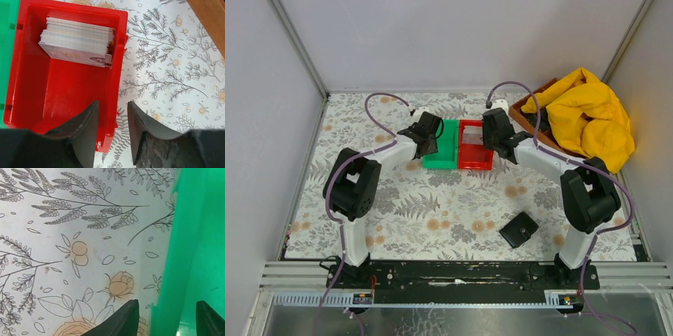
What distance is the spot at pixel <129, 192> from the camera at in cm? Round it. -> 18 centimeters
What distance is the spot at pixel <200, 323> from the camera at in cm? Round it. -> 12 centimeters
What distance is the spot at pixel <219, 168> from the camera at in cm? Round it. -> 17 centimeters
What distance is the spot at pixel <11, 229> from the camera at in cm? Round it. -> 20 centimeters
